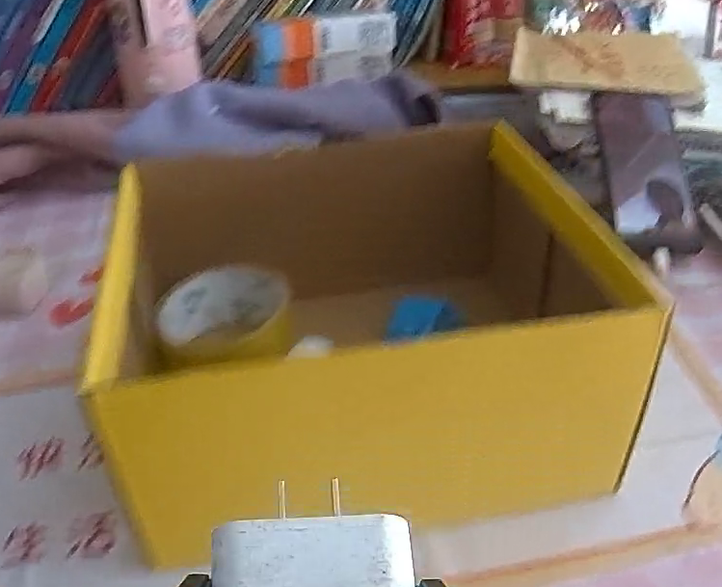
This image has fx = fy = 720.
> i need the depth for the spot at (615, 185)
55.8 centimeters
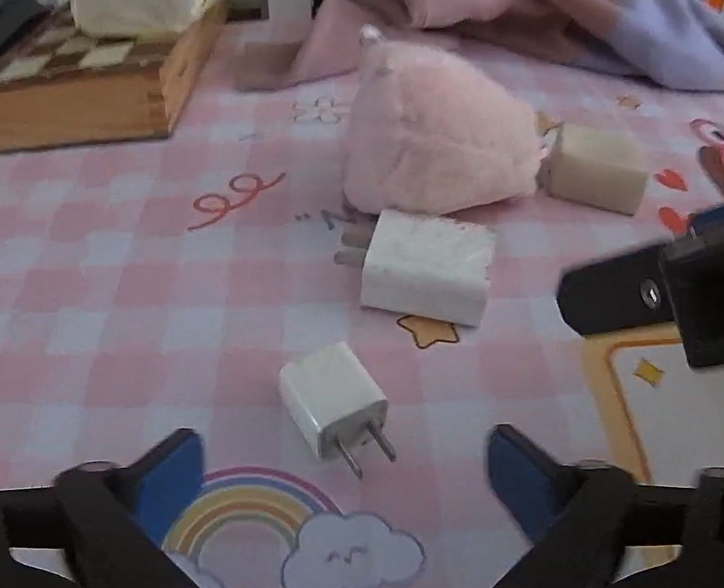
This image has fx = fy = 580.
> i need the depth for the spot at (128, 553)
6.9 centimeters
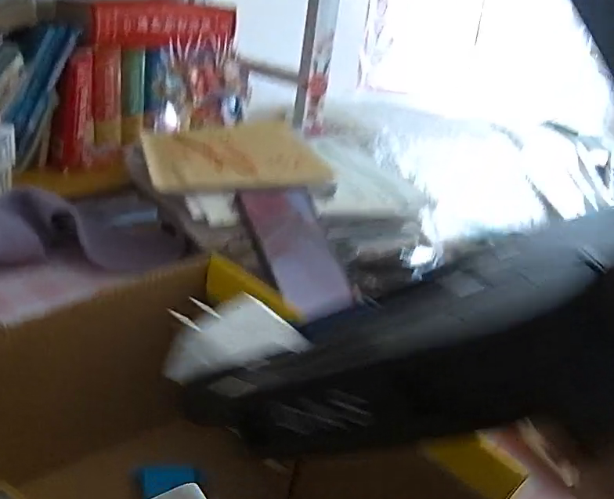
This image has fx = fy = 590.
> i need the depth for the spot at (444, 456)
24.9 centimeters
